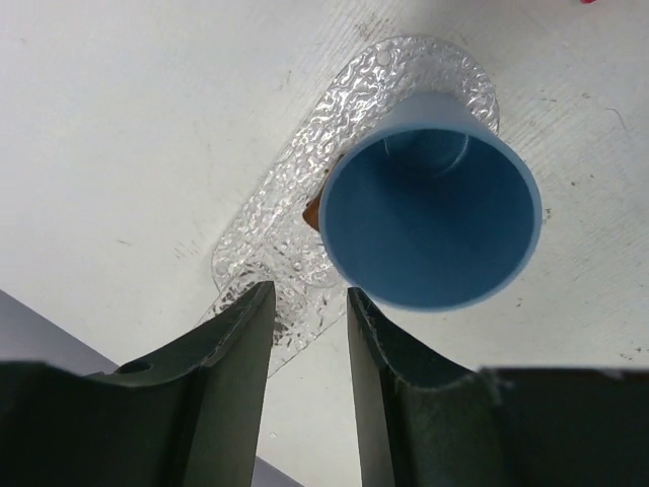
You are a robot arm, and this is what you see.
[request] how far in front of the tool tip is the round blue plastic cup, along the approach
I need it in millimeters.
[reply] 98 millimetres in the pointing direction.
